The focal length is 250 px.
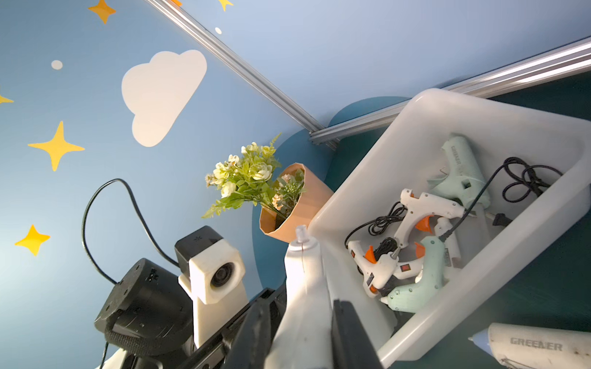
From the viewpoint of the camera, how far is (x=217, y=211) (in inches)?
26.68

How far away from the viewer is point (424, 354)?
0.39 m

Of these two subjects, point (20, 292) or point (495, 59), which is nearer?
point (495, 59)

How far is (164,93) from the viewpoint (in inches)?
26.67

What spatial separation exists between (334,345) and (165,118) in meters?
0.75

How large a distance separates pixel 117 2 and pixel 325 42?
1.811 feet

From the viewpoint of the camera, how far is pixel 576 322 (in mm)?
291

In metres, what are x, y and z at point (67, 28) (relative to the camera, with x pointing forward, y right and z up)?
(0.581, -0.554, 0.354)

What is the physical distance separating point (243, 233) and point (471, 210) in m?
0.60

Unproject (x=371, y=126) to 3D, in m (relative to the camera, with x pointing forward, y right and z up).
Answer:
(0.707, 0.217, 0.157)

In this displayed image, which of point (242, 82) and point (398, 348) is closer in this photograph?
point (398, 348)

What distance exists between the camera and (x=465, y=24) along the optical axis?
16.54 inches

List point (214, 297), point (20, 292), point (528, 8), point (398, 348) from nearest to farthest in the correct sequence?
1. point (214, 297)
2. point (398, 348)
3. point (528, 8)
4. point (20, 292)

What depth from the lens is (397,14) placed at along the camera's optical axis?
45.3 cm

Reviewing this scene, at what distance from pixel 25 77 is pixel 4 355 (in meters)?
0.59

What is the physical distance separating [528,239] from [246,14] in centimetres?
66.6

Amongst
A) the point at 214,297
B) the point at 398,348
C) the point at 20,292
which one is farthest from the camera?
the point at 20,292

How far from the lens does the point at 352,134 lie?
80.2 centimetres

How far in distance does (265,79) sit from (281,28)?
7.84 inches

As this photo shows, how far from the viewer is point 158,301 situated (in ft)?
0.73

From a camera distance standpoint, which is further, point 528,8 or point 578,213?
point 528,8

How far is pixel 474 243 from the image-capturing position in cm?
40.5

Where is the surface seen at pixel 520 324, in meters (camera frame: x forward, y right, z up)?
(0.326, 0.290, -0.169)
